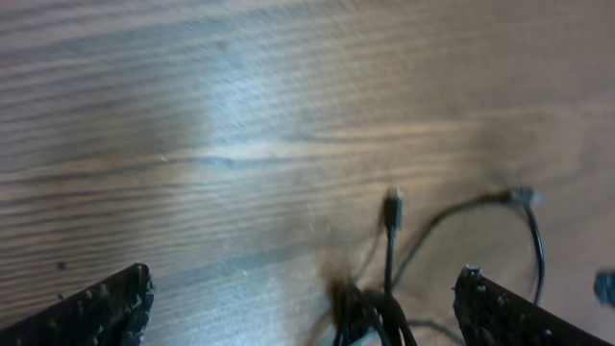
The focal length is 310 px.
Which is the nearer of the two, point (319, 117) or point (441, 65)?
point (319, 117)

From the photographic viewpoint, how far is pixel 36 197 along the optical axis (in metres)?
0.16

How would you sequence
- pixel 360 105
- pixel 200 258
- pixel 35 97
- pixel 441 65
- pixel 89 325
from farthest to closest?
pixel 441 65
pixel 360 105
pixel 200 258
pixel 35 97
pixel 89 325

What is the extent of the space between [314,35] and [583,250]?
38.3cm

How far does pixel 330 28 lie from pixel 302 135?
73mm

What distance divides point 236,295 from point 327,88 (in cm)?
14.9

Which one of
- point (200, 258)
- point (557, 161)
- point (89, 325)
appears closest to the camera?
point (89, 325)

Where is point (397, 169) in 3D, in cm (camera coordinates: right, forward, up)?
(6.8, 24.0, 0.3)

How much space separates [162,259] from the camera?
0.602 ft

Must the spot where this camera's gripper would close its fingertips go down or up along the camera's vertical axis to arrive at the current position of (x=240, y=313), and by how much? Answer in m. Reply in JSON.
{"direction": "down", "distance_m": 0.059}

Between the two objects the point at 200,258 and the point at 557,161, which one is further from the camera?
the point at 557,161

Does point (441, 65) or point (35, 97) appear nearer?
point (35, 97)

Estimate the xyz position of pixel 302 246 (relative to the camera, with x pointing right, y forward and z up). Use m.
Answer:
(-0.004, 0.217, -0.051)

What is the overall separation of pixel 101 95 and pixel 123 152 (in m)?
0.03

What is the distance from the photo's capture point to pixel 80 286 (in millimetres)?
169

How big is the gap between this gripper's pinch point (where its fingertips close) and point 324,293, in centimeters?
14.4

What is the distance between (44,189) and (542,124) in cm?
39.2

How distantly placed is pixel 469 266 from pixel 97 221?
0.29 metres

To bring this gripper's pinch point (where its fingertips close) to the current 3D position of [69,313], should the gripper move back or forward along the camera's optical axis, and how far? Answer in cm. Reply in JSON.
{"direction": "back", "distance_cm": 3.1}

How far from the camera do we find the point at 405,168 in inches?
9.55

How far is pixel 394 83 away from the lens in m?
0.23

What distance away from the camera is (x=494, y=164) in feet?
0.92

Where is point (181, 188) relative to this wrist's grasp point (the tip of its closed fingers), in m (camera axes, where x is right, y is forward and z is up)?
(-0.074, 0.088, 0.025)

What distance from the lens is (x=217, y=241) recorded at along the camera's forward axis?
0.638ft

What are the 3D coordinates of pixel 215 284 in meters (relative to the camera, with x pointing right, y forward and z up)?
(-0.059, 0.197, -0.070)

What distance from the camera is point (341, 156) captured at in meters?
0.22

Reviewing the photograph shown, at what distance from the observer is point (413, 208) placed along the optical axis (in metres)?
0.25
